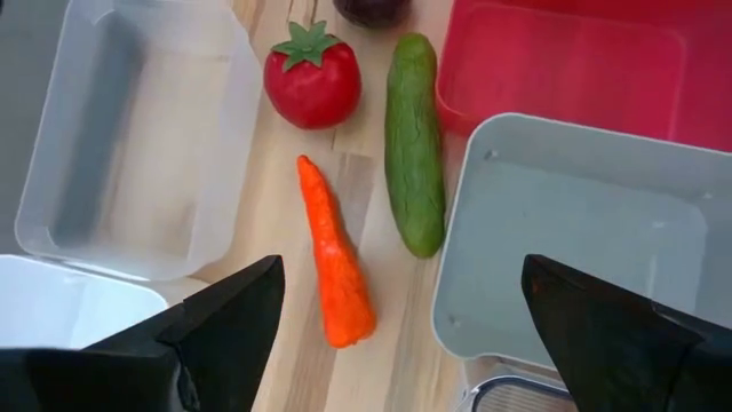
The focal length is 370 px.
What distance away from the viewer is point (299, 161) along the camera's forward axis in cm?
28.5

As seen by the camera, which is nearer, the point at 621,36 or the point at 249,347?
the point at 249,347

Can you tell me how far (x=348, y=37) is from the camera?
304mm

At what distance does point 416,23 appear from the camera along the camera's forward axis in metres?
0.299

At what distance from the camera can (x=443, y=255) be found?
0.676 ft

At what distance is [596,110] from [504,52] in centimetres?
8.2

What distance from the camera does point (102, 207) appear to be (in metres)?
0.307

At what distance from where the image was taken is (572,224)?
0.890 ft

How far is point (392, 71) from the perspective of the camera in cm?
26.9

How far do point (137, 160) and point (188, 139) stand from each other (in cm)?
4.8

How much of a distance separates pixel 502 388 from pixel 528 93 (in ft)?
0.708

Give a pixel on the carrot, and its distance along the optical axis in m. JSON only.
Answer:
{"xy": [333, 258], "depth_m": 0.261}

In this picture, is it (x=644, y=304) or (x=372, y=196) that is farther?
(x=372, y=196)

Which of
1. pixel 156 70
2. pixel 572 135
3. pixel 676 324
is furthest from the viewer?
pixel 156 70

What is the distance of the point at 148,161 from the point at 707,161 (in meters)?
0.390

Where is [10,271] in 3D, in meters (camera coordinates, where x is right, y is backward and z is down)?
(-0.226, -0.231, 0.039)

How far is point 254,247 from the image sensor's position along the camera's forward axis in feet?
0.973

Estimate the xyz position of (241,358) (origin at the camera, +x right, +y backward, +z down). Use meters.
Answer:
(-0.028, -0.080, 0.032)
